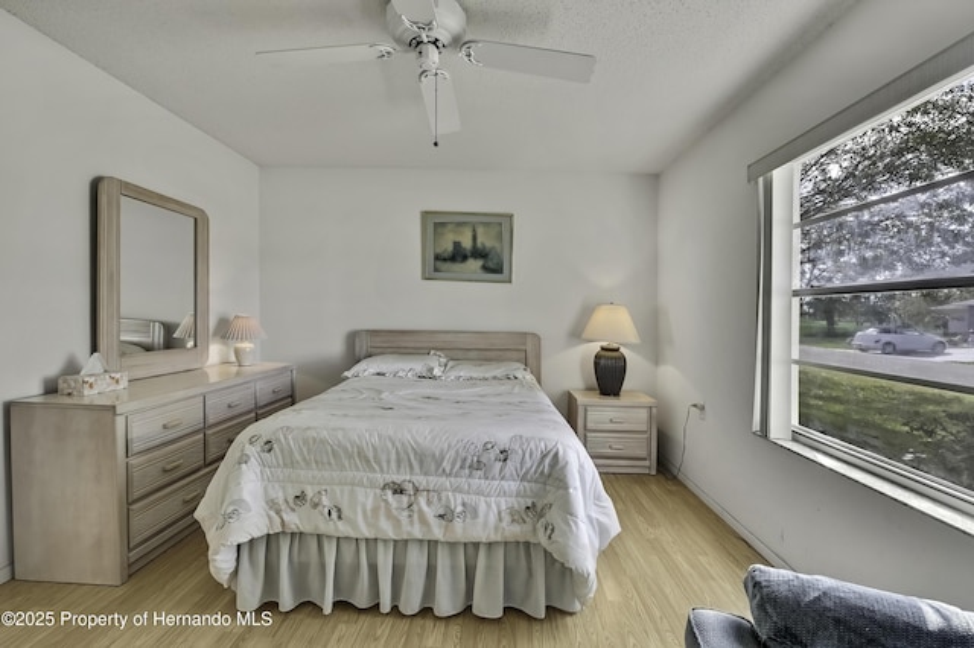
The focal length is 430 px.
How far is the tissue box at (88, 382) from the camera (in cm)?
206.2
